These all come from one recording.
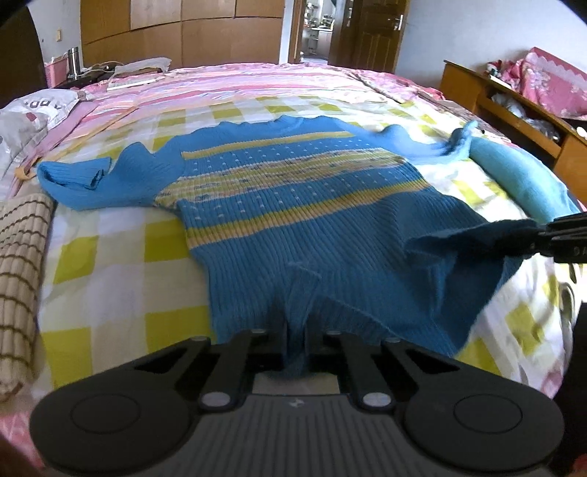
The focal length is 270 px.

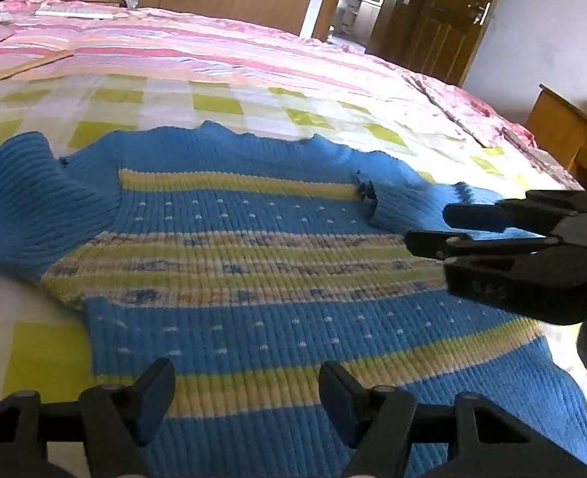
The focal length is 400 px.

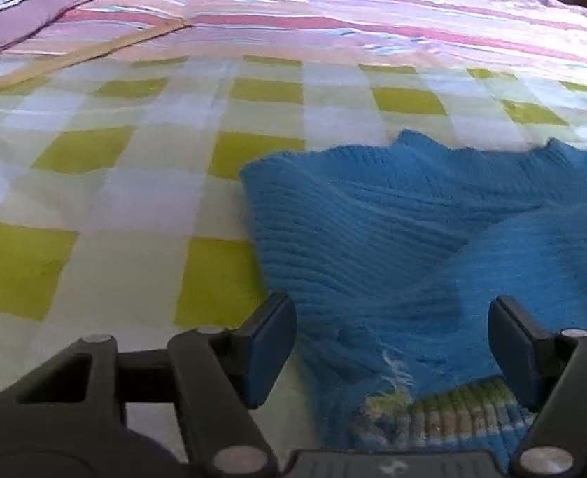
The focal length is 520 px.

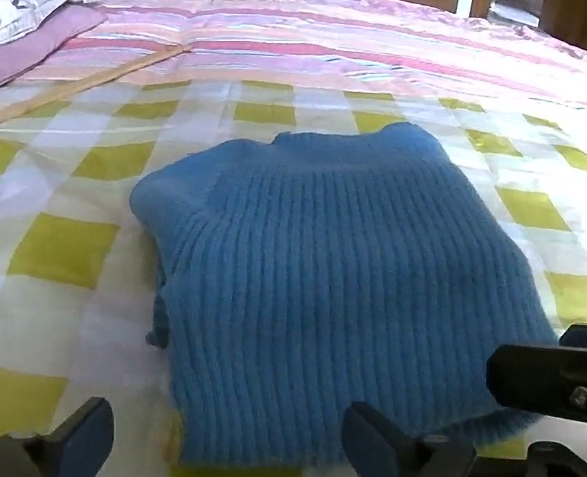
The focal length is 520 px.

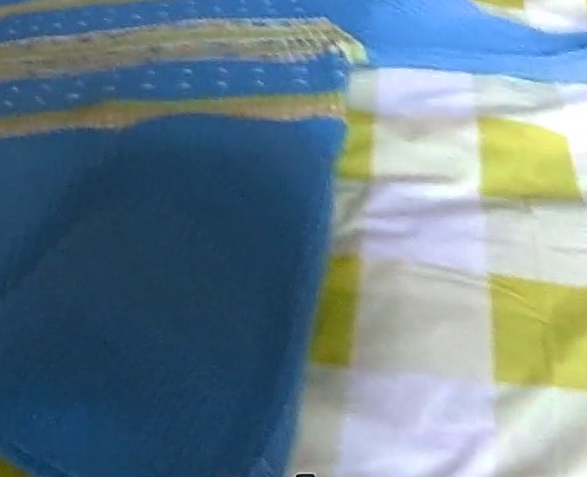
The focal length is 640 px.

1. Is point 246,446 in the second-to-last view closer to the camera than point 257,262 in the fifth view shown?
Yes
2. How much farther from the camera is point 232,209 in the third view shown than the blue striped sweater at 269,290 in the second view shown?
3.9 cm
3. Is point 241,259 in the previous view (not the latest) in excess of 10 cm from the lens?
Yes
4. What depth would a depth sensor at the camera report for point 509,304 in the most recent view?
About 26.2 cm
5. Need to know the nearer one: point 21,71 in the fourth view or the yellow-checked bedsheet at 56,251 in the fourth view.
The yellow-checked bedsheet at 56,251 in the fourth view
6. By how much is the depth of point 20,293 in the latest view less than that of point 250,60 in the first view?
160.4 cm
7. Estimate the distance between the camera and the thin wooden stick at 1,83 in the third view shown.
About 39.4 cm
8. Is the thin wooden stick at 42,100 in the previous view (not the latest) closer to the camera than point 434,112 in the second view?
Yes
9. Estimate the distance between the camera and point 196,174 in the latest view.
About 31.1 cm
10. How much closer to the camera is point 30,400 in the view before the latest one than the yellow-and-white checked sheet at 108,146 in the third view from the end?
10.1 cm
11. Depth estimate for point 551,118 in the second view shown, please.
About 145.6 cm
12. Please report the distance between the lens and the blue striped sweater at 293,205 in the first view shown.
About 29.1 cm
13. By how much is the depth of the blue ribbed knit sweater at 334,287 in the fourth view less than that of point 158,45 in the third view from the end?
31.2 cm
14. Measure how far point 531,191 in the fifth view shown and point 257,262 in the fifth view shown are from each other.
About 14.8 cm
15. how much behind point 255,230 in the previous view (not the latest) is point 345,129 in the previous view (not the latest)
About 23.1 cm
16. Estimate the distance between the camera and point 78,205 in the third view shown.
About 25.5 cm
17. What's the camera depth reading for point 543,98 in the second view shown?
About 150.3 cm
